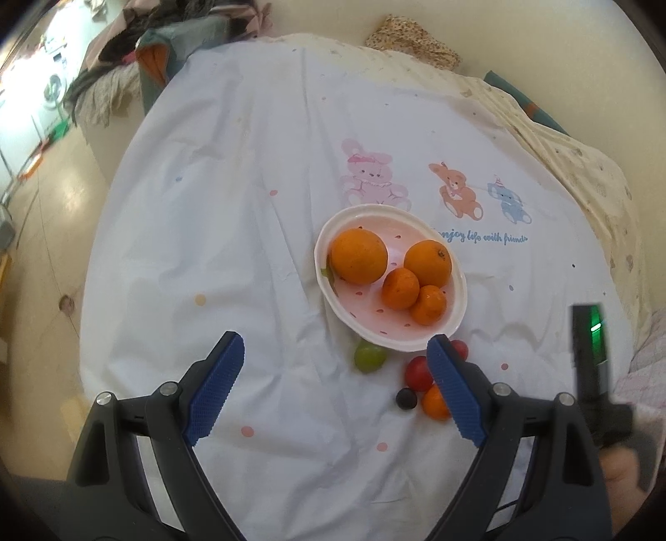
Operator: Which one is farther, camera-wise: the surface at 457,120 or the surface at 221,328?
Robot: the surface at 457,120
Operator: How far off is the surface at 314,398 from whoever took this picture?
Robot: 8.2 inches
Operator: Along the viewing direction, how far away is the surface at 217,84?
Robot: 13.3 inches
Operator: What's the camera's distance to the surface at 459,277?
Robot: 12.4 inches
